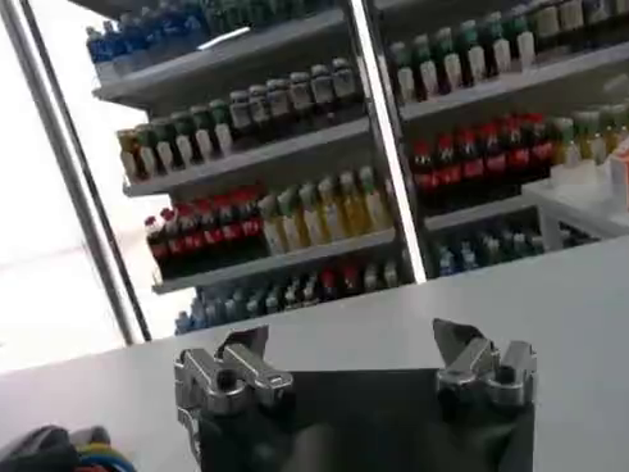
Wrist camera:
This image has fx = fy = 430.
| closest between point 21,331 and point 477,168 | point 477,168 |
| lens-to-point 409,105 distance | 1.29 m |
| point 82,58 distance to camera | 2.09 m |
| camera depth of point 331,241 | 1.41 m |
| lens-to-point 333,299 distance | 1.42 m |
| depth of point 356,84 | 1.34 m |
